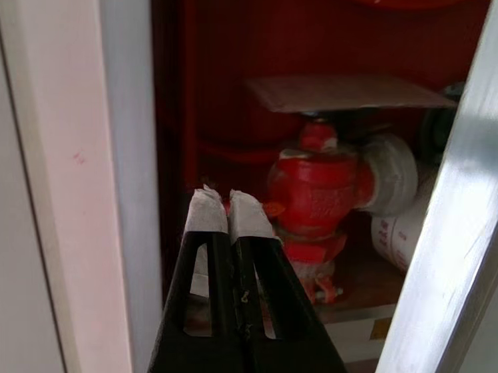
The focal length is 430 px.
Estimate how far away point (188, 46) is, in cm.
42.7
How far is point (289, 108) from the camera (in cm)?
43.1
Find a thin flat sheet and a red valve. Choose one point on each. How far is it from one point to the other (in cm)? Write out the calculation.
Thin flat sheet: pixel (347, 92), depth: about 47.4 cm
Red valve: pixel (313, 186), depth: about 49.7 cm
Gap across the image: about 10.7 cm
Depth gap = 49.7 - 47.4 = 2.3 cm
Total distance = sqrt(gap across the image^2 + depth gap^2) = sqrt(10.7^2 + 2.3^2) = 10.9 cm
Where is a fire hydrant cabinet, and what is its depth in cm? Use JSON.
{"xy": [227, 61], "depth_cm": 52.3}
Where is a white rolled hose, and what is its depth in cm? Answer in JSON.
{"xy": [399, 231], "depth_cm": 55.8}
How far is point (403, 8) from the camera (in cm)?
47.1
